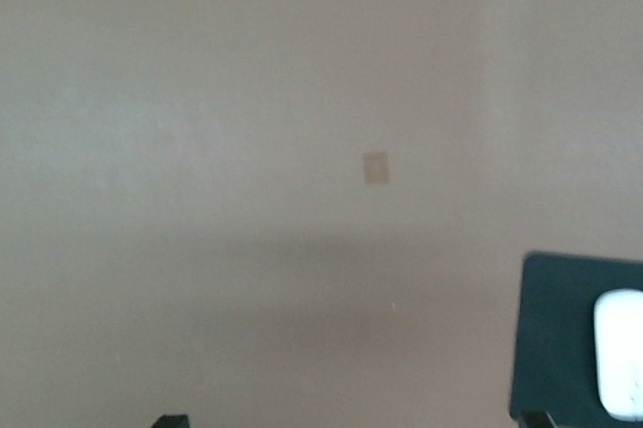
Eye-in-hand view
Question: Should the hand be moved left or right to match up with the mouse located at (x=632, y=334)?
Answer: right

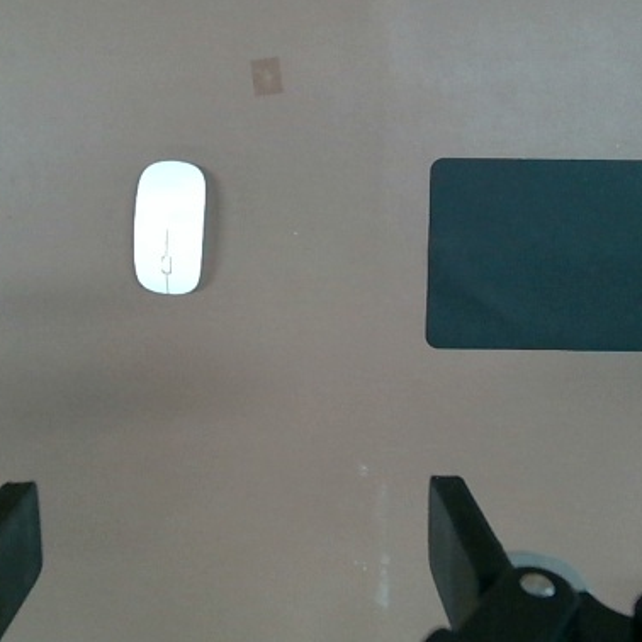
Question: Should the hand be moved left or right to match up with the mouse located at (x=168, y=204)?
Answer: left

